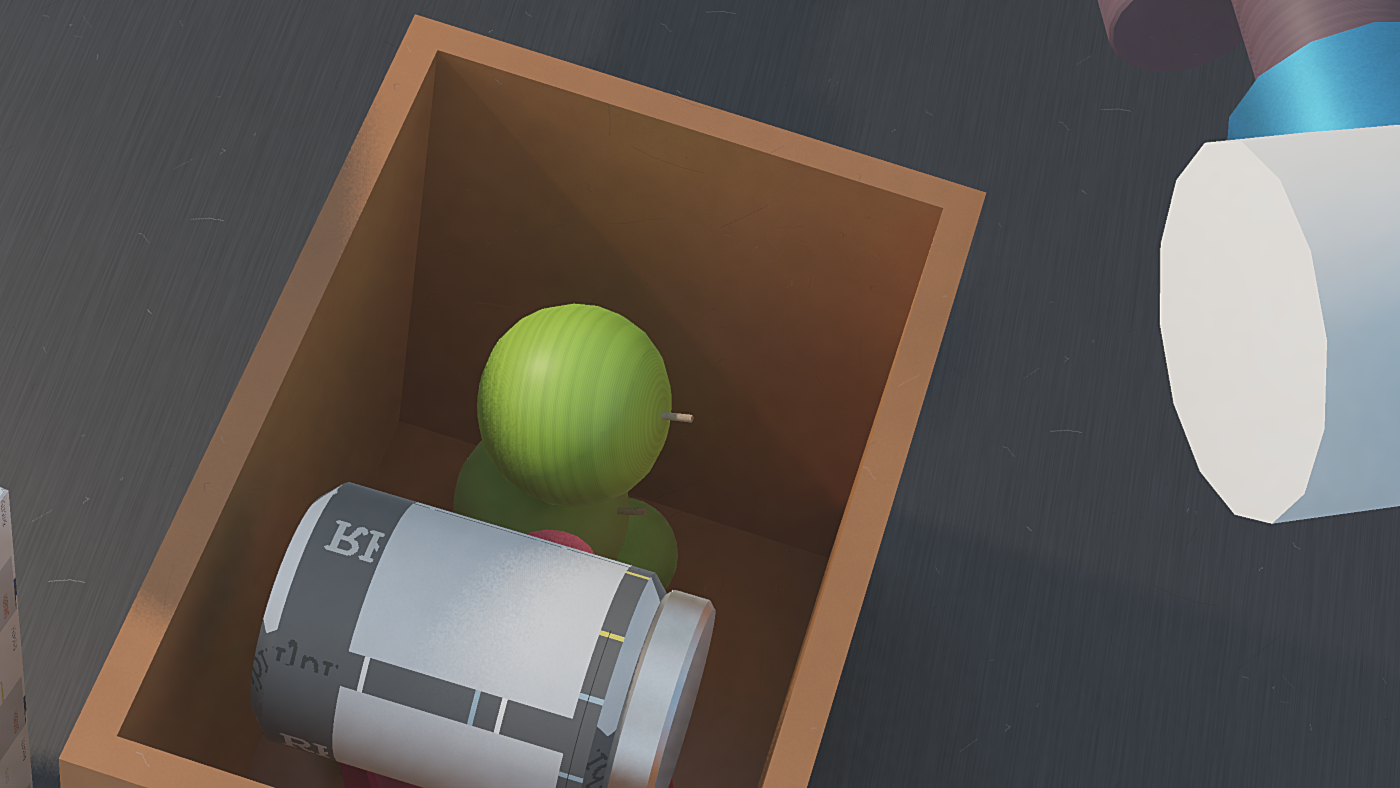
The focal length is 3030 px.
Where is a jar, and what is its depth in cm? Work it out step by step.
Position in the image: (473, 652)
Opposite edges: (269, 600), (687, 724)
Size in the image = √((687 − 269)² + (724 − 600)²) = 436 px
Physical size ≈ 12.8 cm
Depth = focal length × physical size / size in the image = 3030 × 12.8 / 436 = 89.0 cm
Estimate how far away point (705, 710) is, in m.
1.13
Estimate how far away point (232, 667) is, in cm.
99.2
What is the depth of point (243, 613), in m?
0.98
